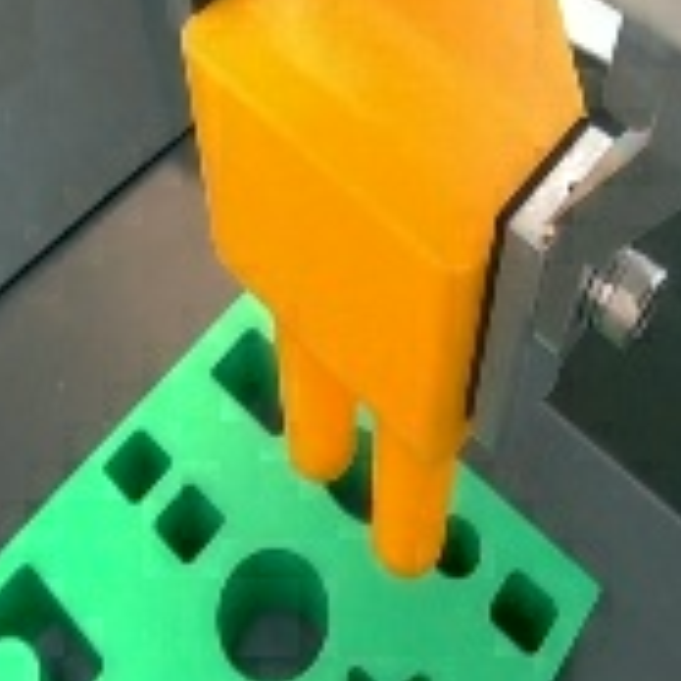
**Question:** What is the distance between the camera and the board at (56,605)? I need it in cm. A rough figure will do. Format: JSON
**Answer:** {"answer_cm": 37}

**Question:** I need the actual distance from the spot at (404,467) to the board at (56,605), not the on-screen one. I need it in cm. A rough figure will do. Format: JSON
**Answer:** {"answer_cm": 27}

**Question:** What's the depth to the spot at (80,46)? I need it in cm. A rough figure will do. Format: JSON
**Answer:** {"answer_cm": 54}

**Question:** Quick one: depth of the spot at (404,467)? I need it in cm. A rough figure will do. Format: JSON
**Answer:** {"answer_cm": 16}

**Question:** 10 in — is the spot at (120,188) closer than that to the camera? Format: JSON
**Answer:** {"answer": false}

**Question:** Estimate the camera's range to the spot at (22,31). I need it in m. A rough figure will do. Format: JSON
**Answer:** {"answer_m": 0.52}

